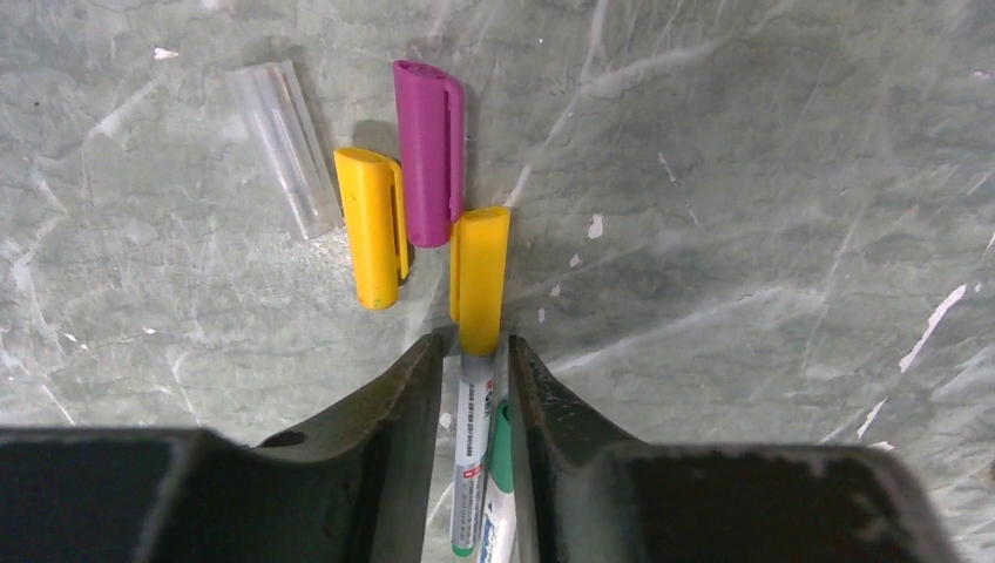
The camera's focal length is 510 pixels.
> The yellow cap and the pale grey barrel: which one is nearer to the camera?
The yellow cap
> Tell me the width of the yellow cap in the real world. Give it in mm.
About 14 mm
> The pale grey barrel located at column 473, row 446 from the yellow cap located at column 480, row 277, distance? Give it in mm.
About 62 mm
